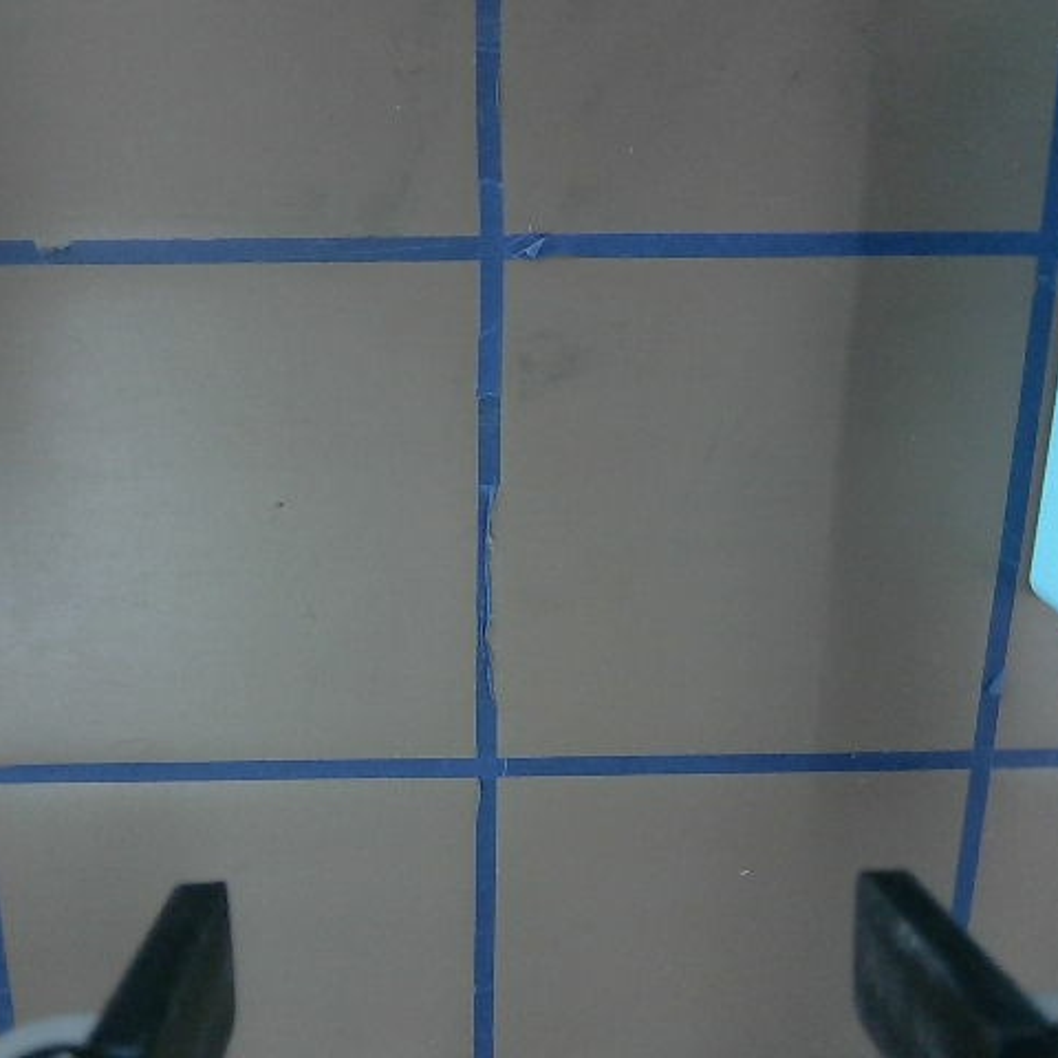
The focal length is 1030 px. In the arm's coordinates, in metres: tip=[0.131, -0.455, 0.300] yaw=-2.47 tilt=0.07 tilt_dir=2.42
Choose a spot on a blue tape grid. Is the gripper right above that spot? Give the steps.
Blue tape grid: at (1052, 243)
Spot straight below the gripper: (479, 533)
Gap right in the picture ≈ 0.245 m
Gap up in the picture ≈ 0.121 m
Picture right, in the arm's axes = (cos(yaw), sin(yaw)) = (cos(-2.47), sin(-2.47)) = (-0.783, -0.622)
Picture up, in the arm's axes = (-sin(yaw), cos(yaw)) = (0.622, -0.783)
Move = gap right × picture right + gap up × picture up = 0.245 × (-0.783, -0.622) + 0.121 × (0.622, -0.783) = (-0.117, -0.247) m
New position = tip + move = (0.131, -0.455) + (-0.117, -0.247) = (0.014, -0.702) m
Length of the move = √((-0.117)² + (-0.247)²) = 0.273 m
Lined up (within 0.02 m)? 0.273 ≥ 0.02, so no
